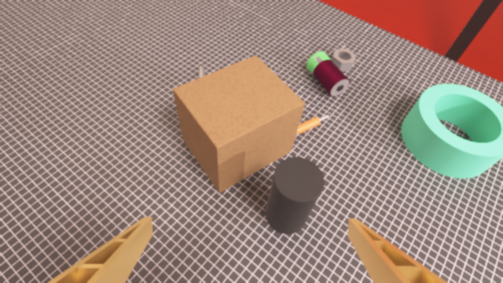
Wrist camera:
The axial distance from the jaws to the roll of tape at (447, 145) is 19.9 cm.
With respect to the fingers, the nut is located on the right.
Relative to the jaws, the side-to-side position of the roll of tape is 21.8 cm right.
